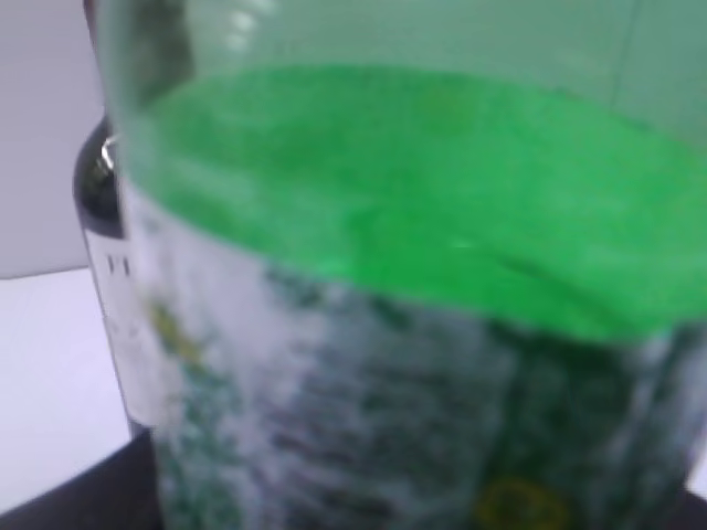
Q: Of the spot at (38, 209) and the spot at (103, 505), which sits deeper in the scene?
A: The spot at (38, 209)
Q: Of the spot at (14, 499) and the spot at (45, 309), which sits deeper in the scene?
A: The spot at (45, 309)
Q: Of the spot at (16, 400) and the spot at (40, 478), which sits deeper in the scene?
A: The spot at (16, 400)
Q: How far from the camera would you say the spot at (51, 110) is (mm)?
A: 364 mm
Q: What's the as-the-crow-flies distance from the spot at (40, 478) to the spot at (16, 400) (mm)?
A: 59 mm
